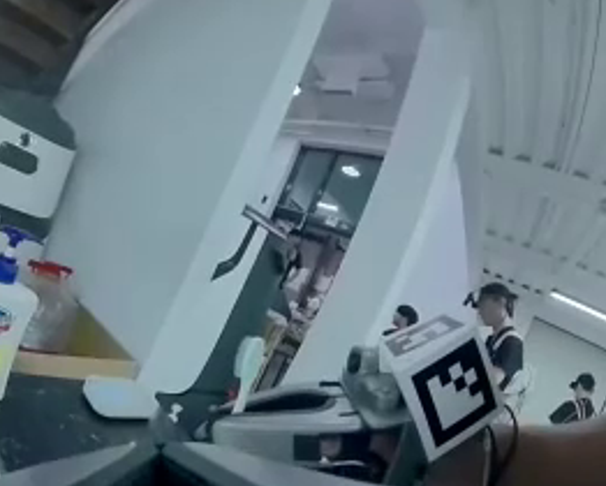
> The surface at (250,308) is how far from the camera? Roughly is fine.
5 ft.
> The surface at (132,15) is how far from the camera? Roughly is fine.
5 ft.
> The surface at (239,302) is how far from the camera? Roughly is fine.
5 ft.
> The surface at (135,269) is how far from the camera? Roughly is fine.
3 ft.
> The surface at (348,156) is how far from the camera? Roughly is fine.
24 ft.
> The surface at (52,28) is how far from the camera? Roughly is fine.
5 ft.
